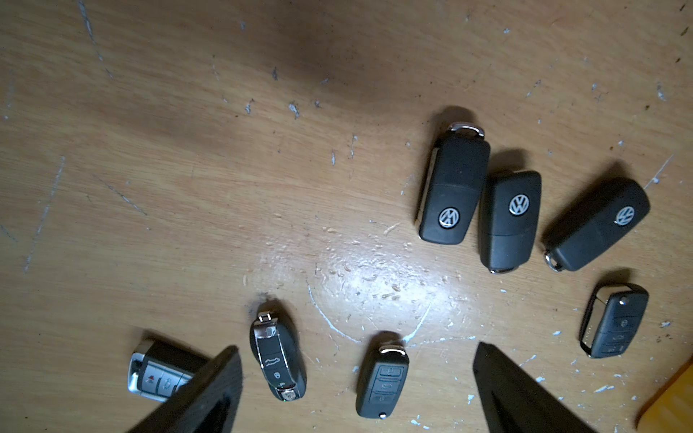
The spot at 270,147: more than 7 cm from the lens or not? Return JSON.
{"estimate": true}

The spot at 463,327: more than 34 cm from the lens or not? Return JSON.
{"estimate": false}

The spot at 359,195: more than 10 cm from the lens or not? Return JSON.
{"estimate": true}

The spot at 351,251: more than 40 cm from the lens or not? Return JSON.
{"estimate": false}

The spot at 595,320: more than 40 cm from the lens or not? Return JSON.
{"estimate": false}

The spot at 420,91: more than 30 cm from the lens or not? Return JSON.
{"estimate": false}

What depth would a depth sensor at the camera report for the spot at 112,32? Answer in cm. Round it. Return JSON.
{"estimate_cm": 12}

